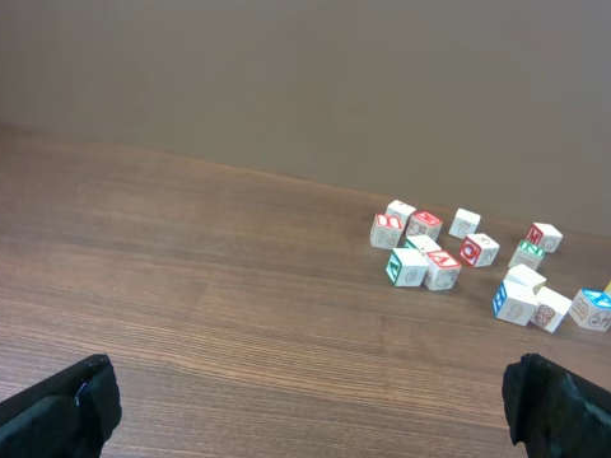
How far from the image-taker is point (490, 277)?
1.565 feet

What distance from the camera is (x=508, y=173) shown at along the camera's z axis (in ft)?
1.992

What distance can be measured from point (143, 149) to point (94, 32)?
0.528ft

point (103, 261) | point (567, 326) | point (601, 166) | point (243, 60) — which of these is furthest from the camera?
point (601, 166)

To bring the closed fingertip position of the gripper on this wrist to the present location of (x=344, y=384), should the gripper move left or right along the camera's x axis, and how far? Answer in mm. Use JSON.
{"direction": "right", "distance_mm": 27}

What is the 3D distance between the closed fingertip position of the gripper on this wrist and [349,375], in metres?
0.237

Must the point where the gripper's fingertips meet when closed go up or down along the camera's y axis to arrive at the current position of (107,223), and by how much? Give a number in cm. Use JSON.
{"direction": "up", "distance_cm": 4.0}

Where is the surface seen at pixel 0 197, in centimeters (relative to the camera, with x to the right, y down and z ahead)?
(-32.3, -3.3, 44.4)

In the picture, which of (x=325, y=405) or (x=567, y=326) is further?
(x=567, y=326)

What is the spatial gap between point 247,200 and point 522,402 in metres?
0.470

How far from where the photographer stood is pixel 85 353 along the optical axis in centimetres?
29.3

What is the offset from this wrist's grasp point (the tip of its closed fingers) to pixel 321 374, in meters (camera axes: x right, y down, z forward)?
(0.010, 0.077, 0.217)

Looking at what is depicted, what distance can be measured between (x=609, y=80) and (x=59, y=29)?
2.392 ft

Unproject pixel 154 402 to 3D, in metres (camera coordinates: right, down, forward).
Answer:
(-0.098, 0.113, 0.270)

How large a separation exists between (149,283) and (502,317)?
13.43 inches

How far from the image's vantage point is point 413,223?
1.699 feet

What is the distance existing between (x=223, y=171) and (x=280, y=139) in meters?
0.095

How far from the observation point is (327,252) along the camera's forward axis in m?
0.463

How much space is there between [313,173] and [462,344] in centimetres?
34.3

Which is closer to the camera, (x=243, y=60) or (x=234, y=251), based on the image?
(x=234, y=251)

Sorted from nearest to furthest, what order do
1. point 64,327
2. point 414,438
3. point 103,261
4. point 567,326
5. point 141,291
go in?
point 414,438 < point 64,327 < point 141,291 < point 103,261 < point 567,326

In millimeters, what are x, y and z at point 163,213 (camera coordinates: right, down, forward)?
(-161, -18, 474)

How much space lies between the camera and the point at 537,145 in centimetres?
58.3

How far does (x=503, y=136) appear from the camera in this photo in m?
0.580

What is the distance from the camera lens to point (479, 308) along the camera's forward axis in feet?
1.382

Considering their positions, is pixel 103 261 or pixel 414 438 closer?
pixel 414 438

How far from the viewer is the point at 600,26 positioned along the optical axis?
1.650 feet
